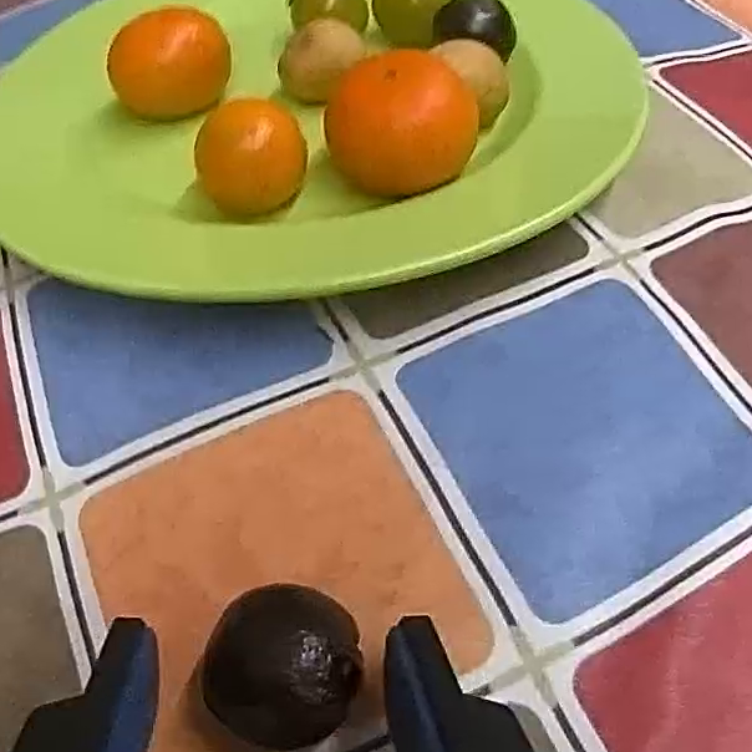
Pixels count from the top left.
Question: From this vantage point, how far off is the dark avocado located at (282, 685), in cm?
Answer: 11.4 centimetres.

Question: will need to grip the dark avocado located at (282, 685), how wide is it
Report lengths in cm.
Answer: 2.5 centimetres.

